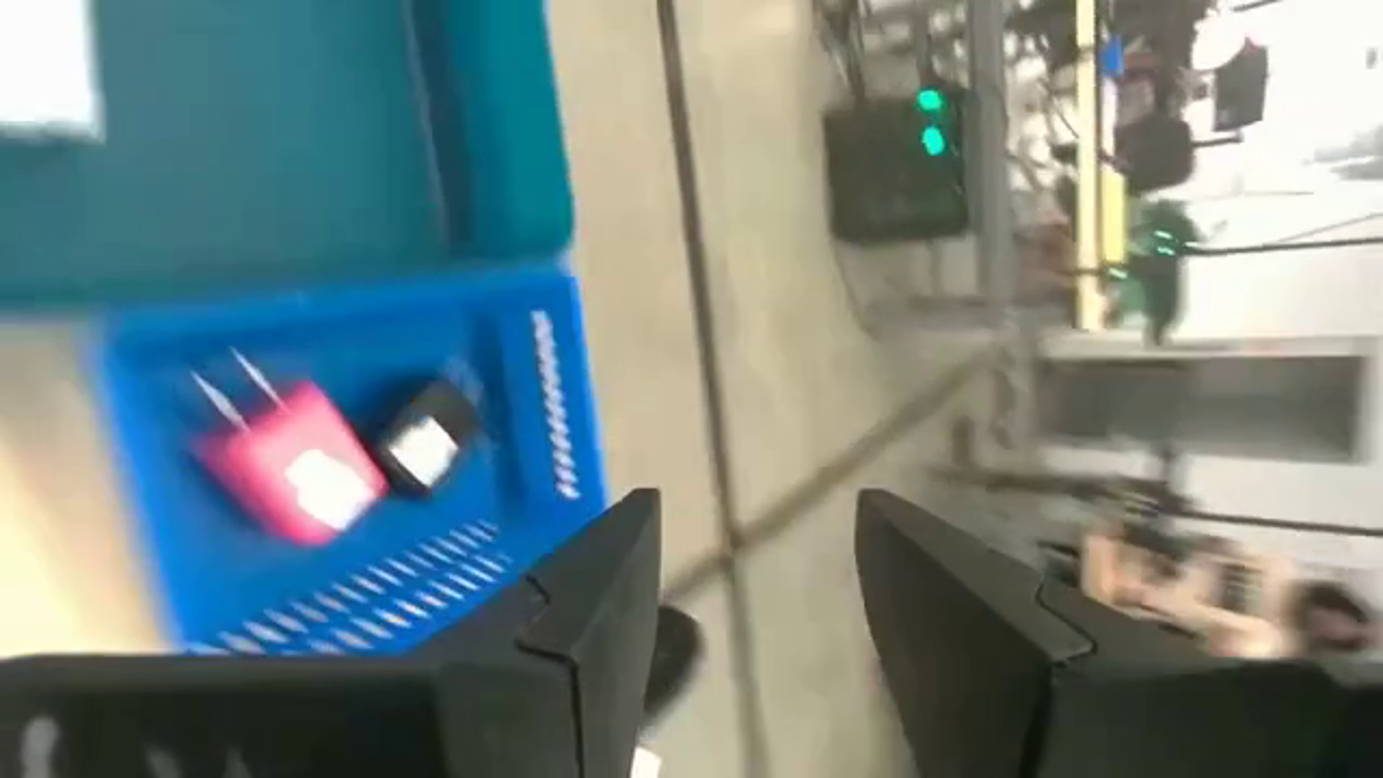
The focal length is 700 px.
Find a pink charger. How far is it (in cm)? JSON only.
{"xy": [299, 474], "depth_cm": 20.7}
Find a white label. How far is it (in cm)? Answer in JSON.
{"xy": [424, 446], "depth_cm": 24.3}
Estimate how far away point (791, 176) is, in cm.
230.3
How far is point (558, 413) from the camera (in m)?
0.279
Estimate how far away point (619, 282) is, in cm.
162.4
